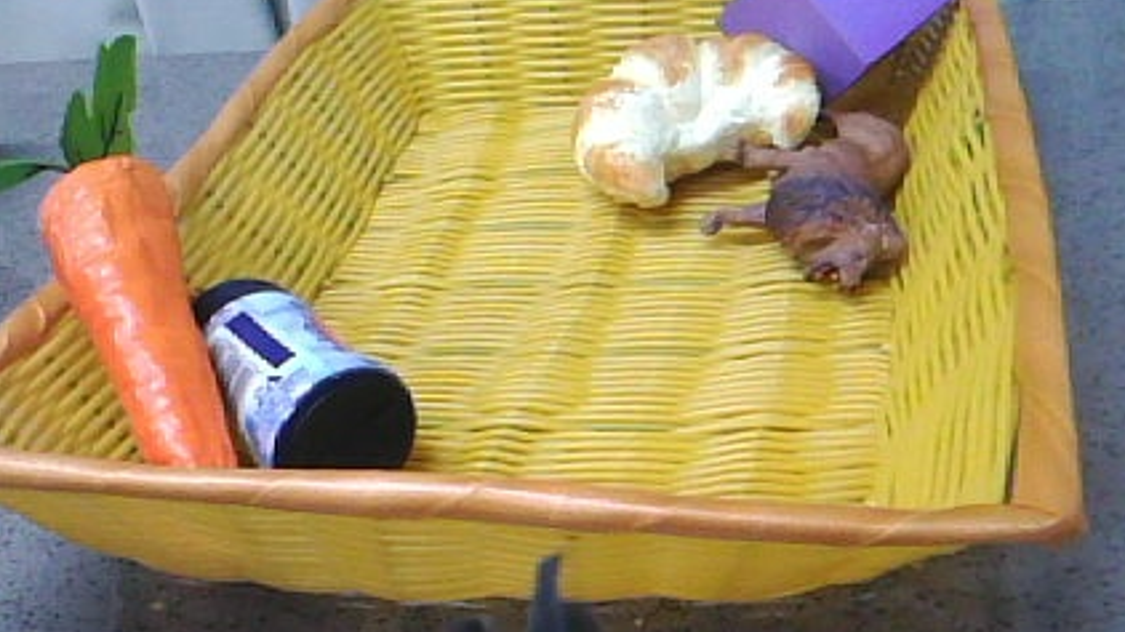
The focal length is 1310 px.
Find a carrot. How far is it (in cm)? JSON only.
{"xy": [107, 214], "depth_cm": 39.2}
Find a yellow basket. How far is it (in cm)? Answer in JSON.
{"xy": [651, 406], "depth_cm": 41.9}
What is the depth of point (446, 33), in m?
0.61
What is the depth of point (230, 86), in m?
0.74
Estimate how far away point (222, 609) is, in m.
0.37
